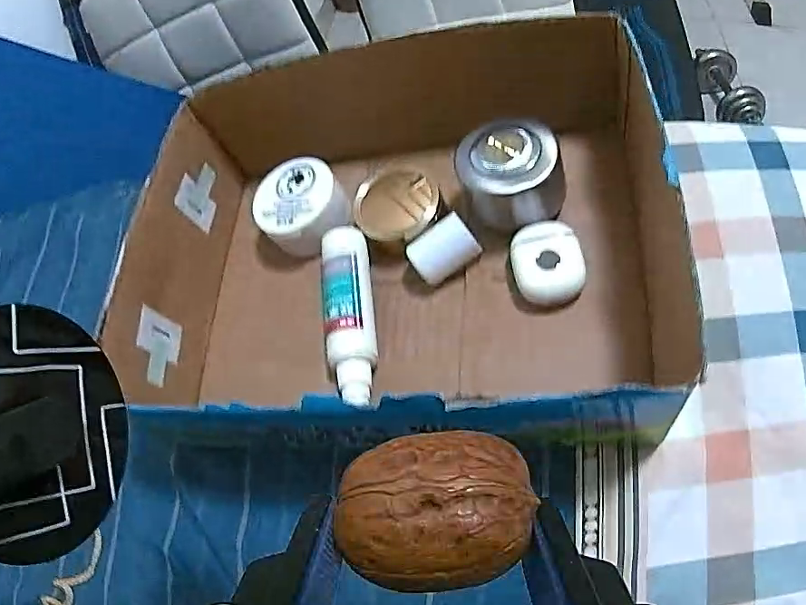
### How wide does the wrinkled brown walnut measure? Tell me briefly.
I'd estimate 1.5 inches.

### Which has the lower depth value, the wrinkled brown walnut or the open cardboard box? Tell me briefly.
The wrinkled brown walnut is the nearer one.

